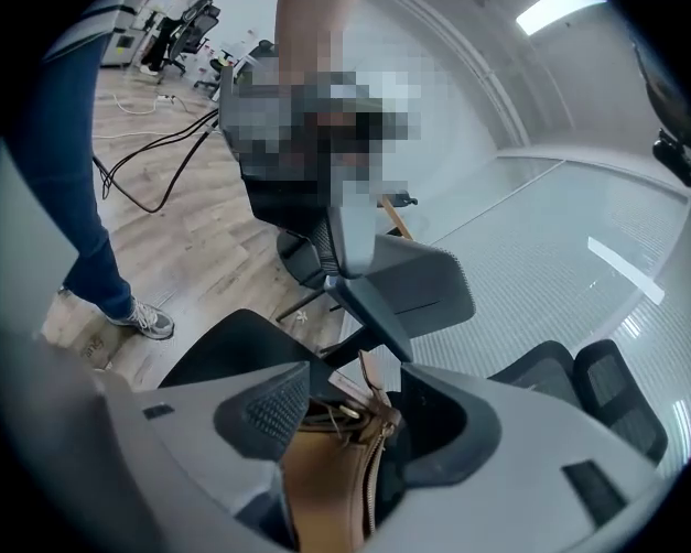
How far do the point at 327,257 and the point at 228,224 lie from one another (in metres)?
1.06

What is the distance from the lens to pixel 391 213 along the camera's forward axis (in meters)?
0.60

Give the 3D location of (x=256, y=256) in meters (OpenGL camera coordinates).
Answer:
(-0.565, 0.130, -0.983)

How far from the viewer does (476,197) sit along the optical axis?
1229 millimetres

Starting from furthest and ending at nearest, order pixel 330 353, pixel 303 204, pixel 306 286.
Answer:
pixel 306 286, pixel 330 353, pixel 303 204

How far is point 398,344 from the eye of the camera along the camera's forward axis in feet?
0.98

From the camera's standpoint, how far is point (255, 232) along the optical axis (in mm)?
1058

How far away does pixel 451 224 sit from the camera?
1.23 meters

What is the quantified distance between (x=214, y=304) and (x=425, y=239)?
5.057 ft

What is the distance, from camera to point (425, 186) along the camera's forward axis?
2031 millimetres

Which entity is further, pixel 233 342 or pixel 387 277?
pixel 387 277

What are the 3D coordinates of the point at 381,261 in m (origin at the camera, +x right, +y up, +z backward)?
(0.100, 0.041, -0.451)

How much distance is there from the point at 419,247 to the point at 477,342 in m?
0.48

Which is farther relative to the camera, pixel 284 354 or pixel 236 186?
pixel 236 186

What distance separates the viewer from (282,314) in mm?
872

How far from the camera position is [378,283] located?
0.48 m

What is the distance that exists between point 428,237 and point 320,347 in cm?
124.5
